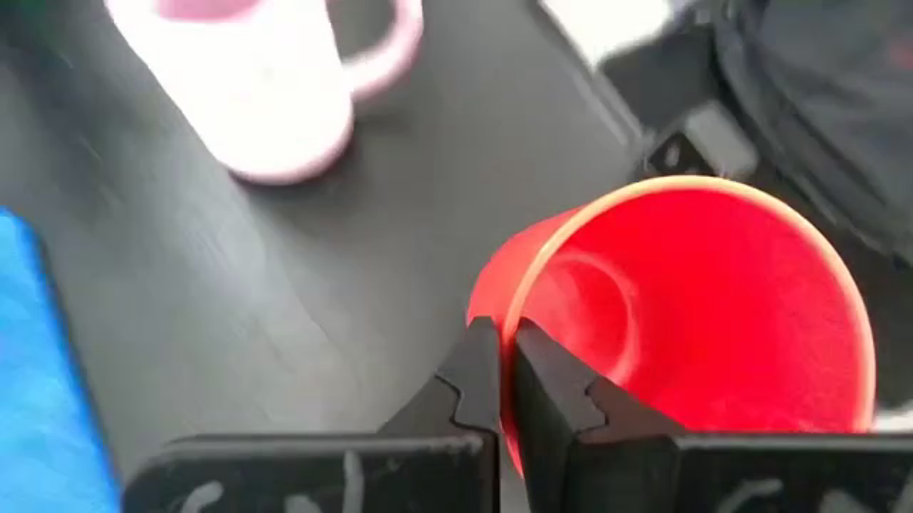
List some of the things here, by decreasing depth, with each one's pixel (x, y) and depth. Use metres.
- black fabric bag: [823, 89], 0.515 m
- blue cloth: [53, 458], 0.215 m
- pink mug: [266, 86], 0.208 m

